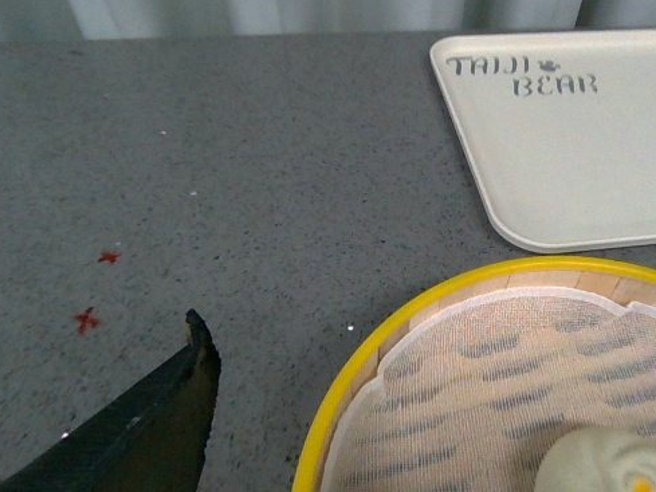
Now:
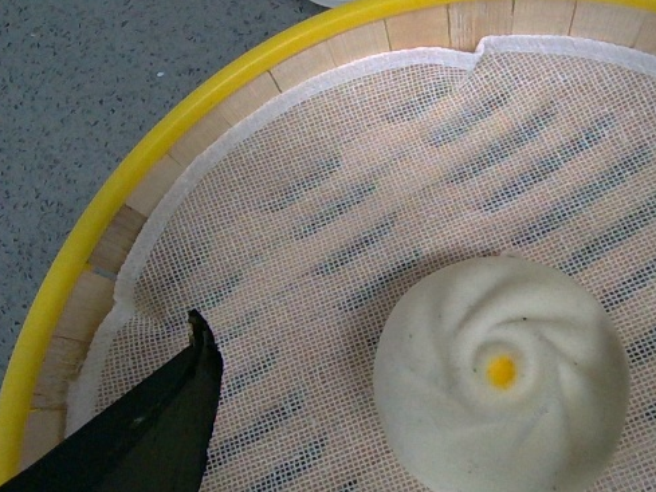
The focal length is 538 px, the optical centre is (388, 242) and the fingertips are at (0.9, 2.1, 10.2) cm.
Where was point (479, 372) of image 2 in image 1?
[629, 486]
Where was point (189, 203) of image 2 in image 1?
[430, 331]
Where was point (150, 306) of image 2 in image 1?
[385, 387]
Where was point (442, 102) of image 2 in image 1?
[591, 329]
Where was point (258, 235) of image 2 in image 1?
[458, 368]
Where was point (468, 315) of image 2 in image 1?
[620, 453]
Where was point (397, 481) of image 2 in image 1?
out of view
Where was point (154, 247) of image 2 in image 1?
[403, 350]
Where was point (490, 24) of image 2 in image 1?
[640, 295]
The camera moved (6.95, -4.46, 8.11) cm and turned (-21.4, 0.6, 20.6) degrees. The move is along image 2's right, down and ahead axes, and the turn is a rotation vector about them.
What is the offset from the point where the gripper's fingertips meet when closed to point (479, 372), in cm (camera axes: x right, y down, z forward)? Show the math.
Match in image 1: (629, 486)
Lens distortion: small
Corrected for the turn = (629, 486) rotated by (21.4, -0.6, -20.6) degrees = (639, 184)
Shift in y = 184 - 372 = -188 px
Pixels from centre = 184 - 242 = -58 px
Depth = (focal length * move down - pixels from centre * move ahead) / shift = (538 * (-4.46) - (-58) * 8.11) / (-188) = (-2399.48 - (-470.38)) / (-188) = -1929.1 / (-188) = 10.3 cm
Right of the camera = (x - centre x) * depth / focal length = (479 - 388) * 10.3 / 538 = 1.7 cm
Down from the camera = (y - centre y) * depth / focal length = (372 - 242) * 10.3 / 538 = 2.5 cm
From the fingertips = (right, down, depth) - fingertips = (1.7, 2.5, 10.3) - (0.9, 2.1, 10.2) = (0.8, 0.4, 0.1) cm
Is that point where the fingertips would close? yes
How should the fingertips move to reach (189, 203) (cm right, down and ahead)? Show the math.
Match in image 1: (430, 331)
Lens distortion: small
Corrected for the turn = (430, 331) rotated by (21.4, -0.6, -20.6) degrees = (417, 112)
Shift in x = 417 - 189 = 228 px
Pixels from centre = 417 - 388 = 29 px
Depth = (focal length * move right - pixels from centre * move ahead) / shift = (538 * 6.95 - 29 * 8.11) / 228 = (3739.1 - 235.19) / 228 = 3503.91 / 228 = 15.4 cm
Right of the camera = (x - centre x) * depth / focal length = (189 - 388) * 15.4 / 538 = -5.7 cm
Down from the camera = (y - centre y) * depth / focal length = (203 - 242) * 15.4 / 538 = -1.1 cm
From the fingertips = (right, down, depth) - fingertips = (-5.7, -1.1, 15.4) - (0.9, 2.1, 10.2) = (-6.6, -3.2, 5.2) cm
Is that point where the fingertips would close? no
